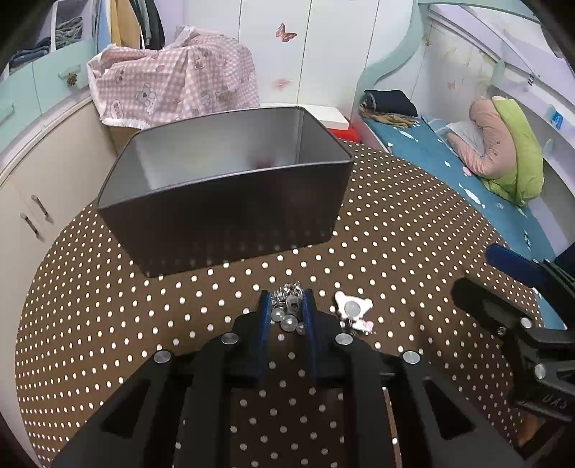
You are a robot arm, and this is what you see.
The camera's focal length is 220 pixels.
Order the point at 316,66 and the point at 275,420 by distance to the camera: which is closest?
the point at 275,420

Order the point at 221,94 and the point at 243,291 by distance to the camera: which is closest?
the point at 243,291

Order the point at 376,92 and the point at 323,157 by distance to the camera: which is closest?
the point at 323,157

Does the point at 215,271 sit beyond the 25 centimeters mark from the camera? (Y/N)
N

What is the distance between the point at 316,66 and the point at 215,271, measured point to point? Roughly is fine.
about 148 centimeters

